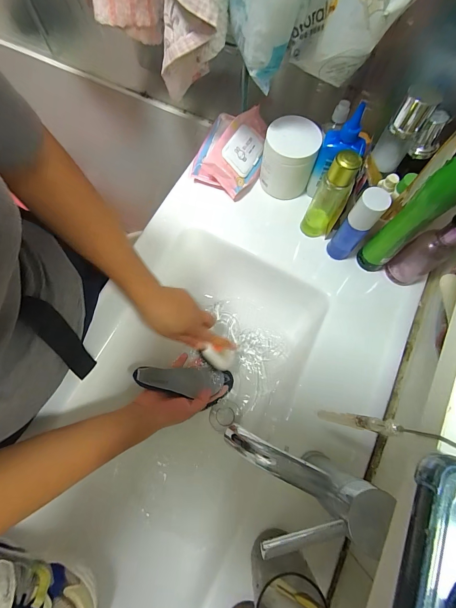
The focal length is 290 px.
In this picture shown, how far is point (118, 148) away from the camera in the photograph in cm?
76.9

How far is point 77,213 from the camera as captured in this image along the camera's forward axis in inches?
13.69

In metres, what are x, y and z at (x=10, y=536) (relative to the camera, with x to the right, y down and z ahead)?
(-0.293, 0.312, 0.387)

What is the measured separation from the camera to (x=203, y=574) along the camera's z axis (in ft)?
1.344

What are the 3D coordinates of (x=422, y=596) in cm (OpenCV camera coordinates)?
(6.7, 10.2, 10.0)

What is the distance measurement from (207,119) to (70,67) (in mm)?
342

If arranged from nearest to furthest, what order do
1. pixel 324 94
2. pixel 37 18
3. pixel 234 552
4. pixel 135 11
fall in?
pixel 135 11 < pixel 234 552 < pixel 324 94 < pixel 37 18

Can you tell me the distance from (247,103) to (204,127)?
4.57 inches

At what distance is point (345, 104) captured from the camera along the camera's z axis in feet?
1.444

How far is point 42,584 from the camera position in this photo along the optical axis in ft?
1.088

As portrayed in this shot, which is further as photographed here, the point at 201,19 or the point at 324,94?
the point at 324,94

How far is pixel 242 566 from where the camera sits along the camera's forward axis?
0.415m

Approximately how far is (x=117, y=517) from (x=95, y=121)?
33.87 inches

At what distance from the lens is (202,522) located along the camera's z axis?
0.459m

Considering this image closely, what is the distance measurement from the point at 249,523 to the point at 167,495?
5.56 inches

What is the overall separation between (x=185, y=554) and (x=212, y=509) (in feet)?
0.221

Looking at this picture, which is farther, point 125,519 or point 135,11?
point 125,519

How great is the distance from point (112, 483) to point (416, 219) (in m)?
0.604

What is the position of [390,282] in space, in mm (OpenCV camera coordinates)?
(276, -37, 489)

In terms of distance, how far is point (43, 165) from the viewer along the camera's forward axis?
1.022 ft

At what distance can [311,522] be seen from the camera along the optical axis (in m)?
0.438

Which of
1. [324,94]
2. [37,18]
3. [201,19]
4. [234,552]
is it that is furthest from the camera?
[37,18]

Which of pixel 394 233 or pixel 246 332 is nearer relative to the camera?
pixel 394 233
